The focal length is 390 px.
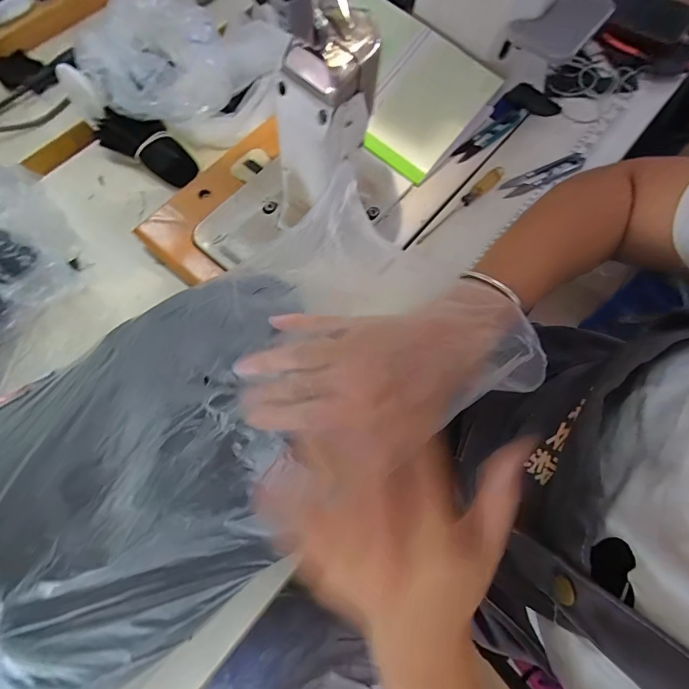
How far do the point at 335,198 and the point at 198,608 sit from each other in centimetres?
31.0

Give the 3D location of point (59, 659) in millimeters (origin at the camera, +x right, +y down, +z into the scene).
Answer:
(-168, 186, 230)

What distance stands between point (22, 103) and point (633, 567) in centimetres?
78.8

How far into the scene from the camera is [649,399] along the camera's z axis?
0.246 metres

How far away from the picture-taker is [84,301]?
404 mm

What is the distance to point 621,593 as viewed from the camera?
0.664 ft

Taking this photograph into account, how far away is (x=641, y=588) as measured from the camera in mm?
196

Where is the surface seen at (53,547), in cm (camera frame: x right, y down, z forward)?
(-18.2, 12.7, 24.4)

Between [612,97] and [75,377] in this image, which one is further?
[612,97]

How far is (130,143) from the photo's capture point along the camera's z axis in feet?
1.501

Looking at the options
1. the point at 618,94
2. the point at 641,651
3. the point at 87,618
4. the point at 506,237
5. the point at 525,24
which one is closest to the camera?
the point at 641,651

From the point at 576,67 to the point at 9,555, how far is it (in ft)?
2.340

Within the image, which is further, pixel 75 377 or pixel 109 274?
pixel 109 274

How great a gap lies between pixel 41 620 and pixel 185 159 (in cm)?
43.2

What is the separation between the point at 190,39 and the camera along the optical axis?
18.70 inches

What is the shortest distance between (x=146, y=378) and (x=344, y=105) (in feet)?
0.789

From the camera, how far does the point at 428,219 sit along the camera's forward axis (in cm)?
42.9

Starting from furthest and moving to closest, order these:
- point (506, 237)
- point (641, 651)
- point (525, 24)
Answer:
point (525, 24)
point (506, 237)
point (641, 651)

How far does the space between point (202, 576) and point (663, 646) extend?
0.246 meters

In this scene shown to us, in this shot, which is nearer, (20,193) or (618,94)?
(20,193)

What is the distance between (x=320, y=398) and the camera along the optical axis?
0.252 metres

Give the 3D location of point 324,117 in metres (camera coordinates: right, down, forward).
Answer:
(-0.014, -0.158, 0.272)

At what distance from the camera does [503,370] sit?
0.793 feet
